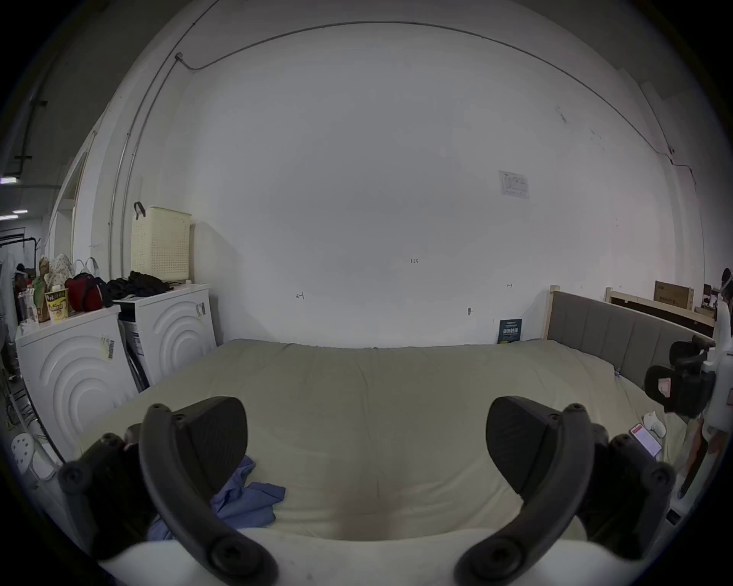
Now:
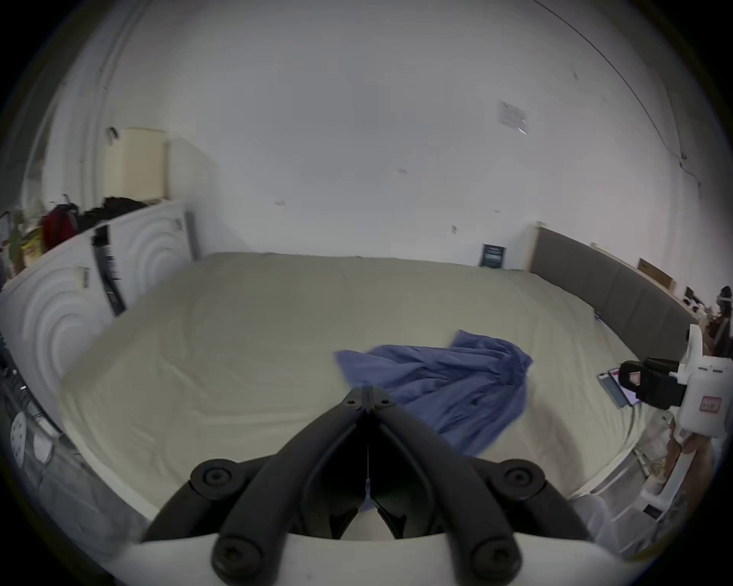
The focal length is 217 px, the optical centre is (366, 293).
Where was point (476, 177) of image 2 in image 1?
[485, 254]
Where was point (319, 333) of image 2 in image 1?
[333, 438]
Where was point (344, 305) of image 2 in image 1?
[358, 407]
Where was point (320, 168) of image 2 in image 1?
[334, 263]
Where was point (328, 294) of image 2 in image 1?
[343, 394]
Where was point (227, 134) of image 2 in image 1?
[246, 224]
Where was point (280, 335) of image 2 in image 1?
[295, 439]
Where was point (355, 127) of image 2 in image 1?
[364, 219]
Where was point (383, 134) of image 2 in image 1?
[391, 224]
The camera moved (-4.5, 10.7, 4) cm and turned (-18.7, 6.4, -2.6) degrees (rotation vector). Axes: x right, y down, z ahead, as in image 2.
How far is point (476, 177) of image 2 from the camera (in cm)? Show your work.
In image 1: (485, 254)
Lens distortion: too large to triangulate
Depth by eye ≈ 100.3 cm
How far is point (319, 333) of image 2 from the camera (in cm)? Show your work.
In image 1: (333, 438)
Lens distortion: too large to triangulate
Depth by eye ≈ 55.8 cm
